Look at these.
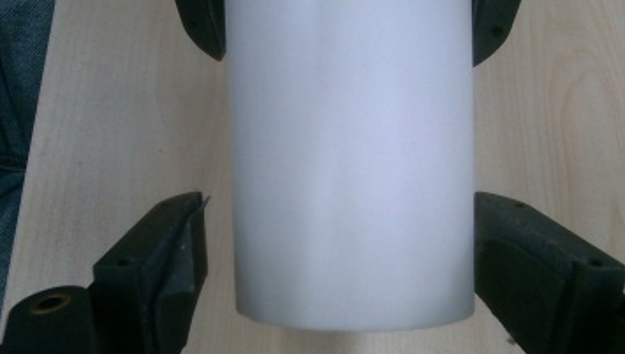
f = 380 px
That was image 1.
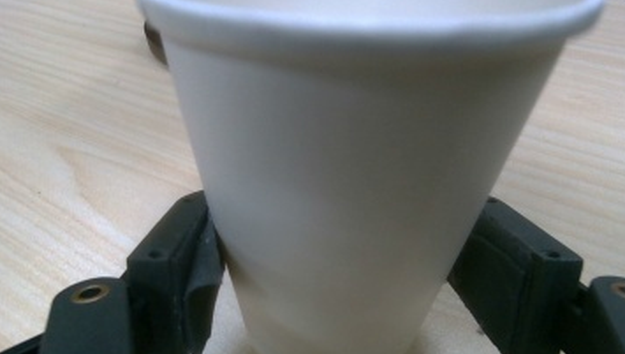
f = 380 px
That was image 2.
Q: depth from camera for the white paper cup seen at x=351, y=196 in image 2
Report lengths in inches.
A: Approx. 2.1 inches.
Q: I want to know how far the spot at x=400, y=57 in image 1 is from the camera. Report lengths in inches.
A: Approx. 3.2 inches.
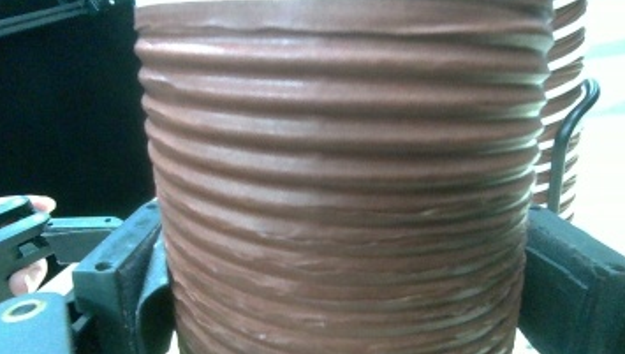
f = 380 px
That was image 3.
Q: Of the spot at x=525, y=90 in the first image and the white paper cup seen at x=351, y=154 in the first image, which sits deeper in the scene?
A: The spot at x=525, y=90 in the first image.
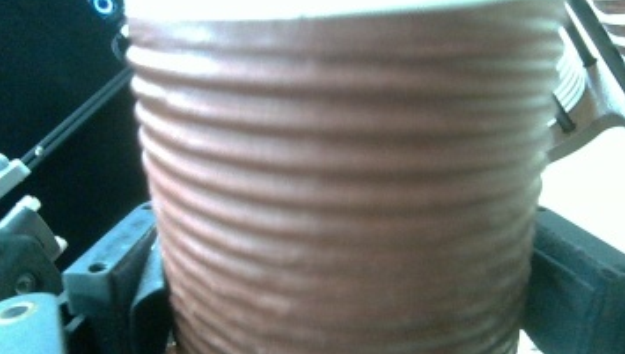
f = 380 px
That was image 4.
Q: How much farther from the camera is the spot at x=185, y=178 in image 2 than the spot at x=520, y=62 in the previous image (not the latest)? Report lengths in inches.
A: 4.3 inches.
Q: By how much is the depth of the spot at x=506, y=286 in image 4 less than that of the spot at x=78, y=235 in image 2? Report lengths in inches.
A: 3.0 inches.
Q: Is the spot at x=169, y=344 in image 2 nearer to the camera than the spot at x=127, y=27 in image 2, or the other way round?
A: The spot at x=169, y=344 in image 2.
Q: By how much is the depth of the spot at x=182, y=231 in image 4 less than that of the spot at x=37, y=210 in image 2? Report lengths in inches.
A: 3.4 inches.
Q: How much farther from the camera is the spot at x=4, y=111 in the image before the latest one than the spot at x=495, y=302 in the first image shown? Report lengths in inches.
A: 38.2 inches.
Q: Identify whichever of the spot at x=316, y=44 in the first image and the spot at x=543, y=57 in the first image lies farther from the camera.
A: The spot at x=543, y=57 in the first image.
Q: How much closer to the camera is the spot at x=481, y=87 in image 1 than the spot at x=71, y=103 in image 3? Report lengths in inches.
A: 39.4 inches.
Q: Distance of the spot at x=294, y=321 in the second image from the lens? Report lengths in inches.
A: Approx. 3.0 inches.
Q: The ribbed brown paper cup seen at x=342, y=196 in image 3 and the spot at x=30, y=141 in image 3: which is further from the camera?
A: The spot at x=30, y=141 in image 3.
